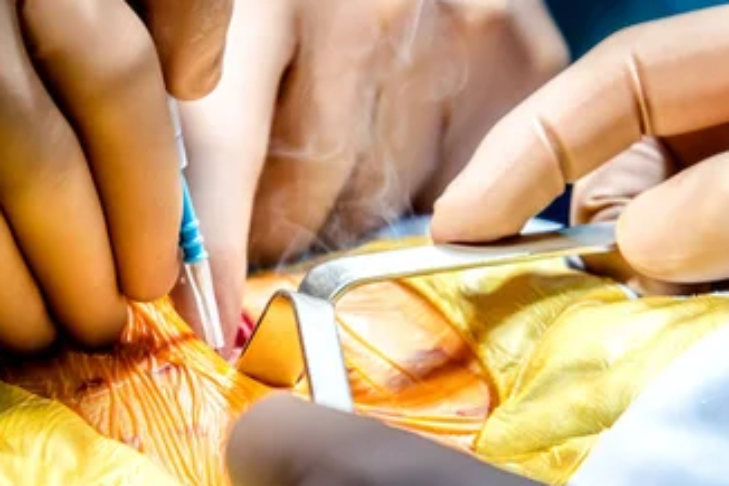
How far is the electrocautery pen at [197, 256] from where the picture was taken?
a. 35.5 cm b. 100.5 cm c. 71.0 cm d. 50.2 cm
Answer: a.
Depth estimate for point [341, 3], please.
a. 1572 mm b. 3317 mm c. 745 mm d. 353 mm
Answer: d.
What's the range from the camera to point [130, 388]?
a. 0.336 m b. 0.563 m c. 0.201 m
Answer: a.
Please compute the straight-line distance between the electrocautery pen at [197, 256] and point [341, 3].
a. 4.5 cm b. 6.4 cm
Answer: b.
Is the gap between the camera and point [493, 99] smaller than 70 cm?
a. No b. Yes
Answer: b.
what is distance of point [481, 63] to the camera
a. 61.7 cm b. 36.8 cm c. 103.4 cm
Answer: b.
